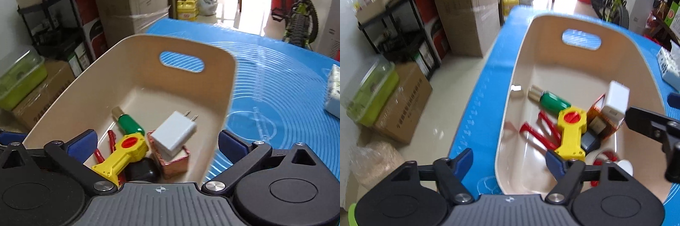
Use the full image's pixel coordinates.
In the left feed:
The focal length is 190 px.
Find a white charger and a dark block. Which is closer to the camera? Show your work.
White charger: at (176, 133), depth ≈ 21.5 cm
Dark block: at (141, 171), depth ≈ 23.8 cm
Depths: 21.5 < 23.8
Closer to the camera: white charger
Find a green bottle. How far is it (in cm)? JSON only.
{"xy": [130, 124], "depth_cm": 29.7}
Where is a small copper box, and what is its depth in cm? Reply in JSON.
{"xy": [176, 159], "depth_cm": 21.3}
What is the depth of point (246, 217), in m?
0.04
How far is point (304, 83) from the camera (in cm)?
35.5
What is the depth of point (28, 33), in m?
0.94
